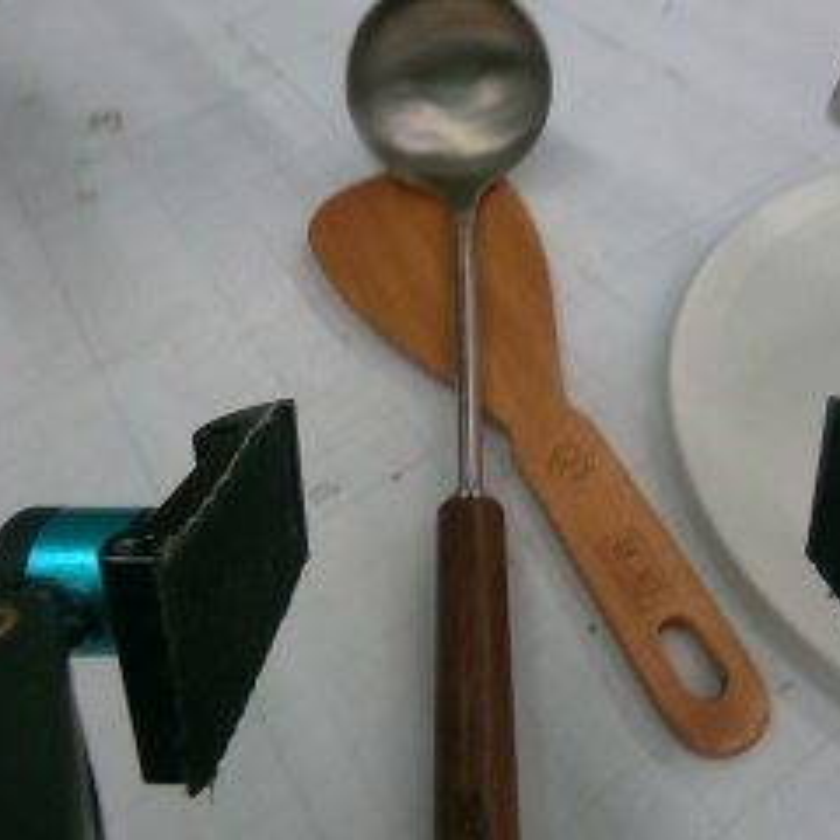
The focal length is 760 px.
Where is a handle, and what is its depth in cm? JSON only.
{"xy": [477, 715], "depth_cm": 15.8}
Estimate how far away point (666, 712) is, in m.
0.164
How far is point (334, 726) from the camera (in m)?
0.177
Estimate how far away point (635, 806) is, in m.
0.161
